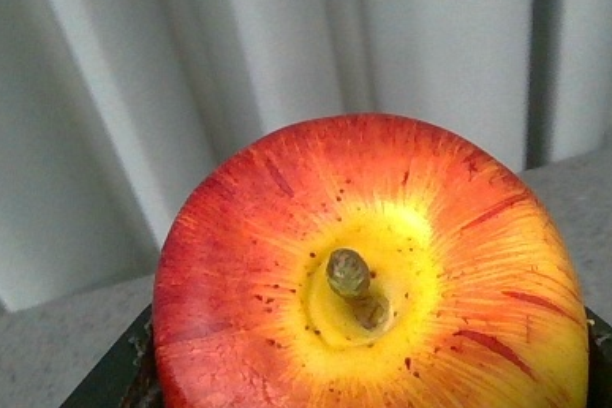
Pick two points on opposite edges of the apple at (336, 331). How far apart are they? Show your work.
Physical span ≈ 5.5 cm
Edges: (154, 331), (585, 331)
Span in pixels = 585 − 154 = 431 px
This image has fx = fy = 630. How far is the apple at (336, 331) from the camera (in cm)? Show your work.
Distance = focal length × physical span ÷ span in pixels = 630 × 5.5 ÷ 431 = 8.0 cm
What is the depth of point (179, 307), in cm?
8.5
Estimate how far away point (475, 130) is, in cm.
38.9
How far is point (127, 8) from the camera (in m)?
0.308
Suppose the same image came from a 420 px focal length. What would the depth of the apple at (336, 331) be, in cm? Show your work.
Distance = focal length × physical span ÷ span in pixels = 420 × 5.5 ÷ 431 = 5.4 cm
